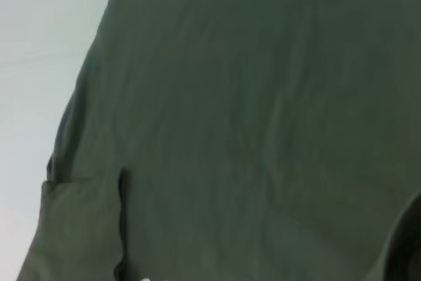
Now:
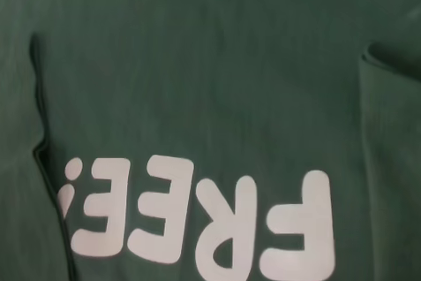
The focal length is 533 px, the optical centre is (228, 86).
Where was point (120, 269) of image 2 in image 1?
out of view
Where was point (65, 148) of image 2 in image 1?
[139, 269]
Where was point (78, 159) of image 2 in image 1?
[149, 280]
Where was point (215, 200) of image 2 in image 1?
out of view
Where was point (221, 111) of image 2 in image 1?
[267, 255]
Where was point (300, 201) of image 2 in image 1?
out of view
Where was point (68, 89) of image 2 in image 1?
[146, 219]
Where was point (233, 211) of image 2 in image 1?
out of view
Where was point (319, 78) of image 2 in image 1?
[344, 237]
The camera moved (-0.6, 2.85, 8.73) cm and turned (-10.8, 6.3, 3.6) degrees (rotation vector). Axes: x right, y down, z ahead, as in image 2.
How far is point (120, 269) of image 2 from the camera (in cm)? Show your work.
Match in image 1: out of view, so can't triangulate
Depth by eye ≈ 27.8 cm
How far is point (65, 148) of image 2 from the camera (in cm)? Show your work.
Match in image 1: (139, 269)
Lens distortion: small
Corrected for the turn = (139, 269) rotated by (10.8, -6.3, -3.6) degrees = (91, 172)
Parallax in x = 91 - 65 = 26 px
Pixels from centre = 91 - 228 = -137 px
Depth = (focal length * move right - pixels from centre * move ahead) / parallax = (533 * (-0.6) - (-137) * 8.73) / 26 = (-319.8 - (-1196.01)) / 26 = 876.21 / 26 = 33.7 cm
